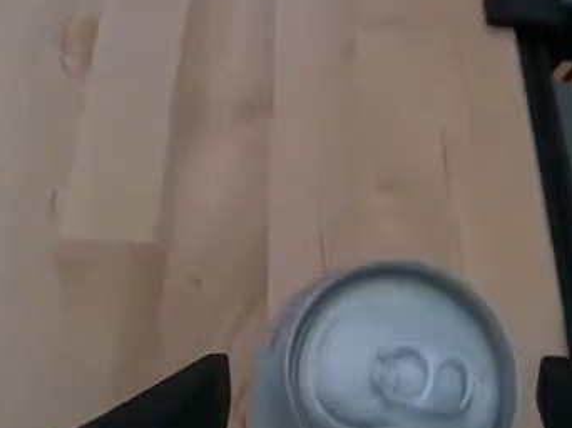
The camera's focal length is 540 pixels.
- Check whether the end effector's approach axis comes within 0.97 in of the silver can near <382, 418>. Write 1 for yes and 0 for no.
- 1
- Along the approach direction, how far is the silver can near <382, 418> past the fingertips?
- Approximately 0.7 cm.
